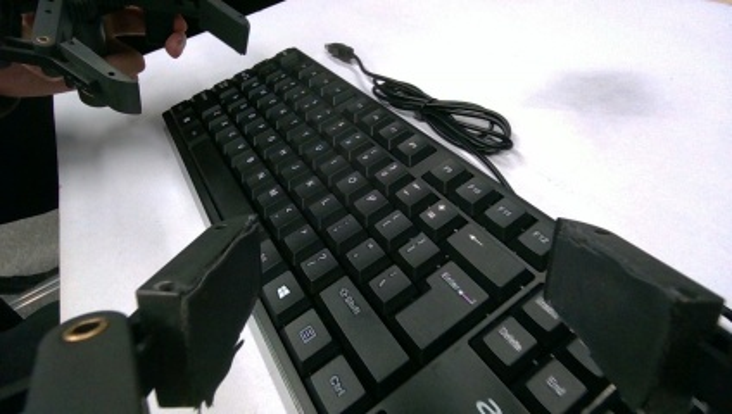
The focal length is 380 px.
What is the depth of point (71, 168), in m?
0.302
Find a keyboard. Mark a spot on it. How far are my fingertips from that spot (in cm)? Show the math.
Where the fingertips would meet: pixel (395, 229), depth: about 11.2 cm
Keyboard: pixel (413, 326), depth: about 14.0 cm
Ahead = object depth - fingertip depth = 14.0 - 11.2 = 2.8 cm
Right of the fingertips: about 0.9 cm
Down from the fingertips: about 3.8 cm
Distance = sqrt(ahead^2 + right^2 + down^2) = sqrt(2.8^2 + 0.9^2 + 3.8^2) = 4.8 cm
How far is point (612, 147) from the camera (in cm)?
20.7
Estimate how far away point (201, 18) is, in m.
0.271
